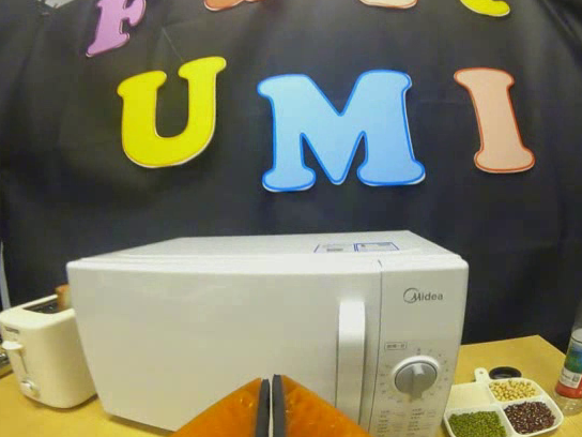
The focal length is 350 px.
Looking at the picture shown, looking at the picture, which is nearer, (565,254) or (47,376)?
(47,376)

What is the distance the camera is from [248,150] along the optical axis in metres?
0.762

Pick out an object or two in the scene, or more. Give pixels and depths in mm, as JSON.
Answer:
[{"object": "vertical handle", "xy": [351, 355], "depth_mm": 246}, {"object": "white toaster", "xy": [44, 350], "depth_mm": 326}, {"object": "white divided tray", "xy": [500, 411], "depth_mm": 291}, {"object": "white microwave", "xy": [266, 329], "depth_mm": 275}, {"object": "round dial", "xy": [416, 374], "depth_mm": 245}]

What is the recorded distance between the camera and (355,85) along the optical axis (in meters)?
0.731

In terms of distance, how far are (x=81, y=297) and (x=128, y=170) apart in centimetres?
57.6

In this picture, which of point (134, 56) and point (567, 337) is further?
point (134, 56)

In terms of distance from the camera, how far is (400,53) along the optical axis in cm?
72.0

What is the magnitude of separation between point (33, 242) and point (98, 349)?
75.2 centimetres

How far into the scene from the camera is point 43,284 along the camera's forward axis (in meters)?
0.814

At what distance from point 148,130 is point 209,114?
0.543 feet

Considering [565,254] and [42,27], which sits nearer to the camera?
[565,254]

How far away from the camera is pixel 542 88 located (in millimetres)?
644

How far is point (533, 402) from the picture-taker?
0.955 ft

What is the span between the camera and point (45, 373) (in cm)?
32.3

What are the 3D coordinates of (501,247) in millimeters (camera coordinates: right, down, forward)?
(448, 63, 649)

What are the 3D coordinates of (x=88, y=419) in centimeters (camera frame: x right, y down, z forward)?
(-26.1, 29.2, 32.3)

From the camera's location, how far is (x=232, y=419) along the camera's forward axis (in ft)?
0.336

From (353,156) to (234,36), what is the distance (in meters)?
0.483
